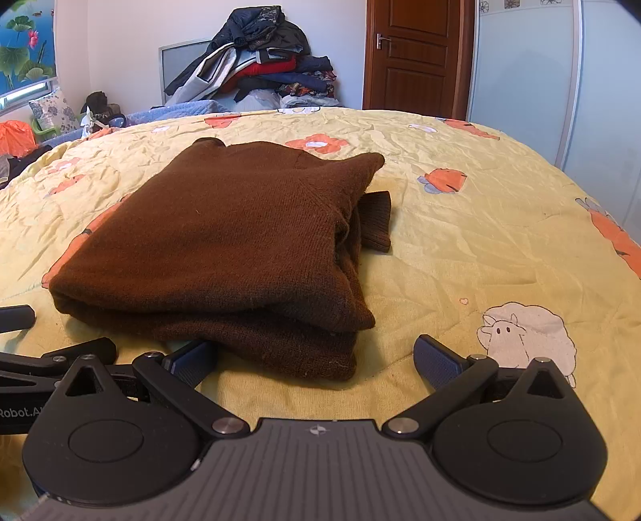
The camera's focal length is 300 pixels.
> is the spot at x=311, y=406 more distant from the lens than the spot at x=299, y=241
A. No
B. Yes
A.
> Estimate the extra distance from the camera to the spot at x=471, y=74 compared with the spot at x=155, y=149.
A. 472 cm
B. 65 cm
C. 244 cm
D. 126 cm
B.
> 6.6 cm — is the spot at x=212, y=265 closer than that to the camera?
A. Yes
B. No
B.
> What's the camera's distance to the spot at x=482, y=131?
A. 88 cm
B. 59 cm
B.
